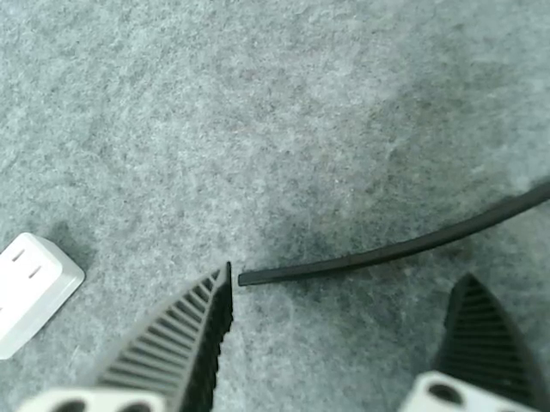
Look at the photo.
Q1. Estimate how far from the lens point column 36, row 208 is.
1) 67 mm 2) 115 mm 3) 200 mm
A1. 3) 200 mm

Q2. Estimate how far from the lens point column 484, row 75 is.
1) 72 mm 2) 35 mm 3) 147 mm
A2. 3) 147 mm

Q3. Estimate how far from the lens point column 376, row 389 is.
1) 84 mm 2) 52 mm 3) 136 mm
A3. 3) 136 mm

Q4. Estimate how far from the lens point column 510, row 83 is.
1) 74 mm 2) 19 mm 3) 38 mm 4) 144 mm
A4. 4) 144 mm

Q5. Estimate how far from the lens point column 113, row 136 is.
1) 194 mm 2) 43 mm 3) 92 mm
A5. 1) 194 mm

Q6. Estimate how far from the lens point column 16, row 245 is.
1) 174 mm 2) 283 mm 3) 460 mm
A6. 1) 174 mm

